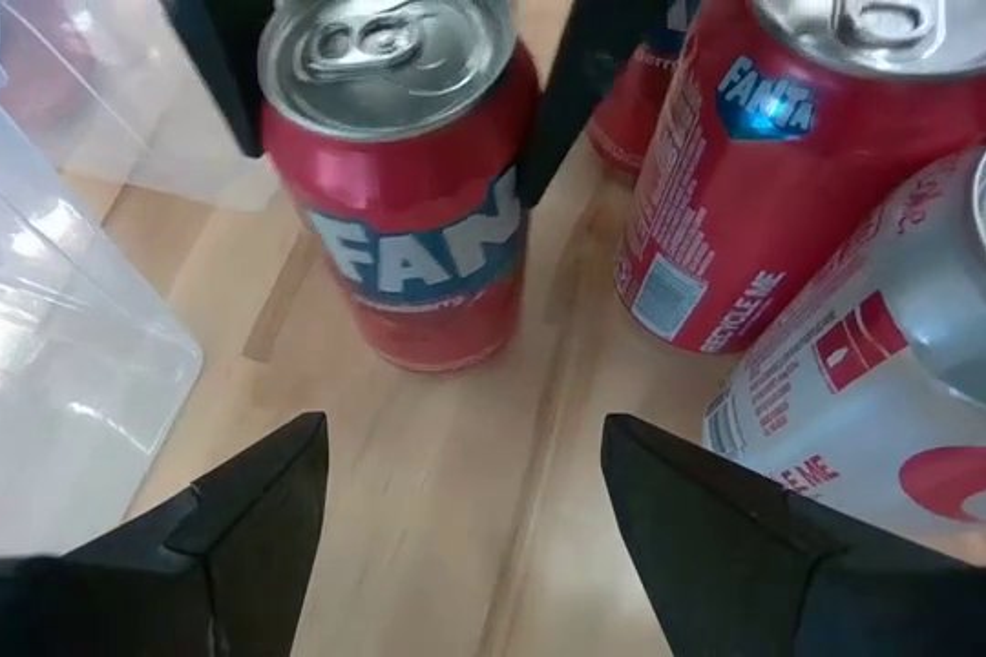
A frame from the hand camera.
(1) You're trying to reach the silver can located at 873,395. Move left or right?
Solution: right
